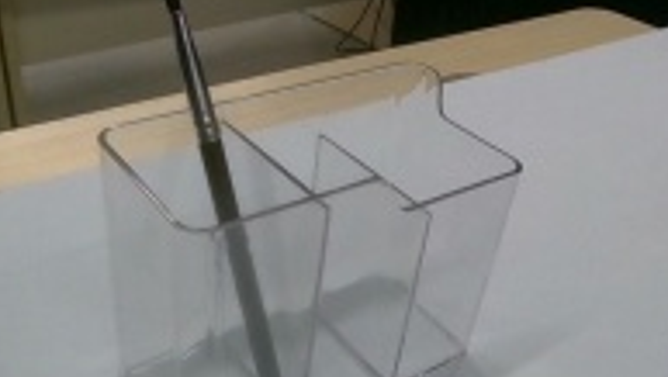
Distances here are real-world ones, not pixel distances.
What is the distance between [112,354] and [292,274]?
0.353 ft

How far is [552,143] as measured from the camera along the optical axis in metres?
0.461

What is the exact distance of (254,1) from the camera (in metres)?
1.739

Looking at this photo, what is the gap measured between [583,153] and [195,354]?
1.037 feet

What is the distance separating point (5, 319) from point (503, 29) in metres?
0.518

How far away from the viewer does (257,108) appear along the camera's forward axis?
0.250 meters

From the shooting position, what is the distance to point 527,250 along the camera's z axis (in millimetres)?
365

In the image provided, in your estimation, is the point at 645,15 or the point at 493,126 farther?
the point at 645,15

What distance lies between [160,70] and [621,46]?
1.541 m

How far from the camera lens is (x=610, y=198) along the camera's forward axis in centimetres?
41.4

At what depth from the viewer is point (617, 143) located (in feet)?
1.537

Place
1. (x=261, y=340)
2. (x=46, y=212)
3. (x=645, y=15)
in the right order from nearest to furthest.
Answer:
(x=261, y=340) → (x=46, y=212) → (x=645, y=15)

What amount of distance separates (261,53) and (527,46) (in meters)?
1.571

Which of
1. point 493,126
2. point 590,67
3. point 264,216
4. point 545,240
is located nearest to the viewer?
point 264,216

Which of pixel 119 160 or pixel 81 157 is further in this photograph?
pixel 81 157

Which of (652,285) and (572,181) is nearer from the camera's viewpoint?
(652,285)

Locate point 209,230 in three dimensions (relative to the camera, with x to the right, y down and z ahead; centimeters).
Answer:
(-3.1, 1.0, 18.3)

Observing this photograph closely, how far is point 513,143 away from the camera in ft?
1.496

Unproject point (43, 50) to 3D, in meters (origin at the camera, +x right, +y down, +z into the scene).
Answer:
(-0.580, -0.276, 1.454)

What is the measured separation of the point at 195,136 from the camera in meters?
0.234

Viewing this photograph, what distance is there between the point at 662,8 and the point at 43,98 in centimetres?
131.8

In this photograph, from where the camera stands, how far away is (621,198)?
41.5cm

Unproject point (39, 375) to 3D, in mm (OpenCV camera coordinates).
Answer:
(-108, 69, 264)
